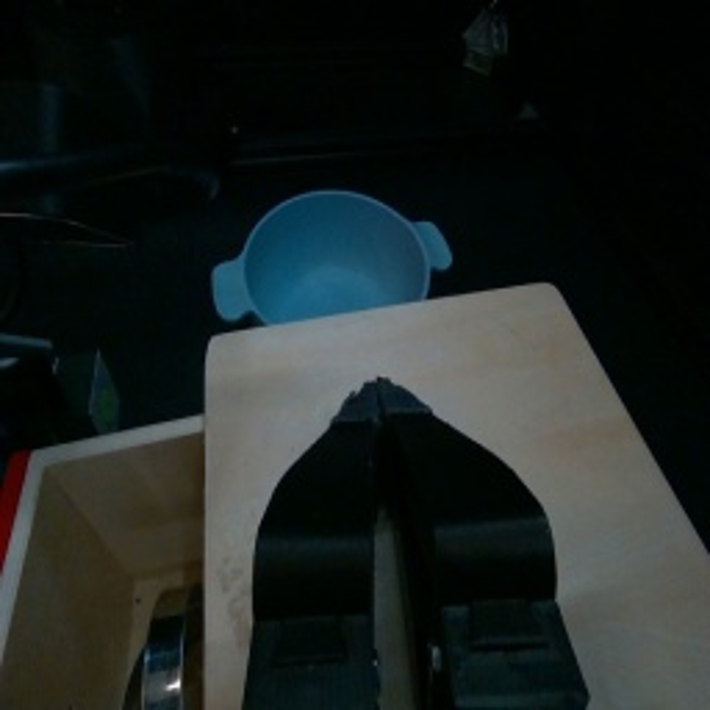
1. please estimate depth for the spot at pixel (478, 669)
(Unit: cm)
7 cm or so.
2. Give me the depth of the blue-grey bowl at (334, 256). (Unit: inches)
Somewhere near 14 in.
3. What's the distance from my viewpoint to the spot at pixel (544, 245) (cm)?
The depth is 39 cm.
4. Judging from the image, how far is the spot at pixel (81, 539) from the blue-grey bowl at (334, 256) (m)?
I get 0.23 m.
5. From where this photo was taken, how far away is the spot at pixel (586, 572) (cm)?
I'd estimate 13 cm.
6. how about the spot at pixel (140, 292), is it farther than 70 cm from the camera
No.
